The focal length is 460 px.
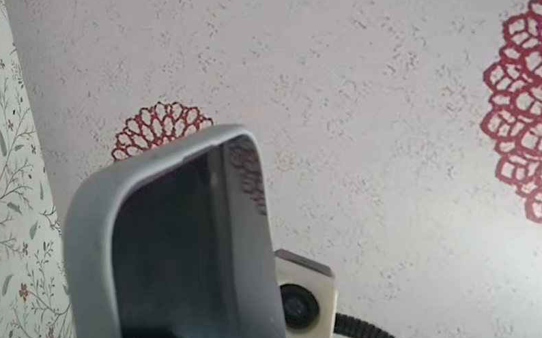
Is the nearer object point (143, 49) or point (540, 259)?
point (143, 49)

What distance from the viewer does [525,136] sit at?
713 mm

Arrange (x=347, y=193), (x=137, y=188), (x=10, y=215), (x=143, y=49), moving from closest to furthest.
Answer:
(x=137, y=188) < (x=10, y=215) < (x=143, y=49) < (x=347, y=193)

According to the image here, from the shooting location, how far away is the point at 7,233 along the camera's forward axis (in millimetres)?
444

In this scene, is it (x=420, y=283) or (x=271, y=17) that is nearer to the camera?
(x=271, y=17)

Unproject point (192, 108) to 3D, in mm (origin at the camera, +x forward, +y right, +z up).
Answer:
(663, -111, 81)

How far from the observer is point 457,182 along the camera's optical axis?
2.352 feet

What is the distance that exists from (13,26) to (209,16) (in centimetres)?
29.7

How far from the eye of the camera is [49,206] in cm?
57.0

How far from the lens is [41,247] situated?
523mm

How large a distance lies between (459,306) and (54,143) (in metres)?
0.584

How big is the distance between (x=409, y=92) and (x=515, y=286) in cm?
26.2

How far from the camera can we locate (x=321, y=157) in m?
0.695

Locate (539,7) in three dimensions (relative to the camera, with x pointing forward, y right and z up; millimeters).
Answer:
(684, 295, 185)

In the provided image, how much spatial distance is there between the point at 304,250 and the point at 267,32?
29.0 centimetres

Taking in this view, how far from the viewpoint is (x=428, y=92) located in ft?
2.267

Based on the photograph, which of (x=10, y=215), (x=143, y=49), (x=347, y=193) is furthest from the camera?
(x=347, y=193)

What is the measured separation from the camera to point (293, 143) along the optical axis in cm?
68.8

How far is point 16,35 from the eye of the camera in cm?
60.9

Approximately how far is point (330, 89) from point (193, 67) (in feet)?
0.598

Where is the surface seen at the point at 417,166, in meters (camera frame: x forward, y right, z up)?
(0.708, 0.172, 0.007)

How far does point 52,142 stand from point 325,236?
41.2 centimetres
